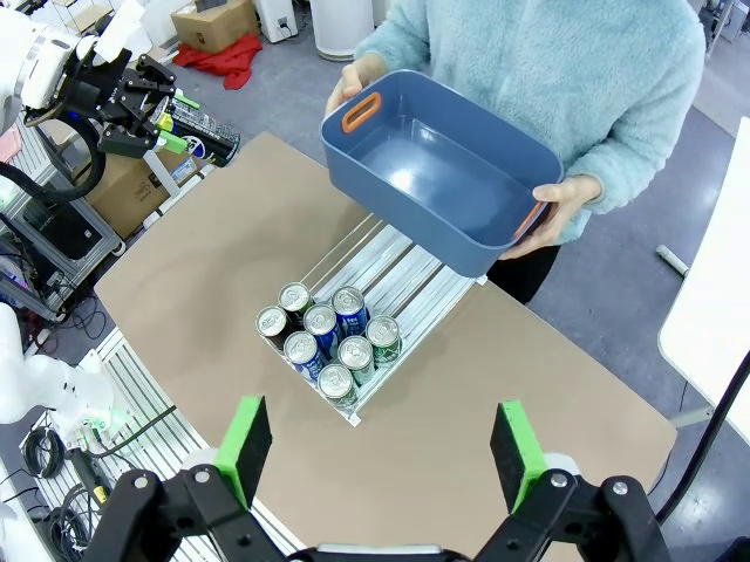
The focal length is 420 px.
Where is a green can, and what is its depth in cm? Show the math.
Position in the image: (383, 334)
Edges: (371, 344), (399, 336)
Span in pixels = √((399 − 371)² + (344 − 336)²) = 29 px
Actual span ≈ 4.4 cm
Depth = focal length × actual span / span in pixels = 420 × 4.4 / 29 = 63.7 cm
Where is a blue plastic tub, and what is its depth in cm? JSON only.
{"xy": [425, 158], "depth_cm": 63.9}
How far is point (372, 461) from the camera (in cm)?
68.5
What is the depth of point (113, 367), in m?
0.922
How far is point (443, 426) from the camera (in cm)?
70.1
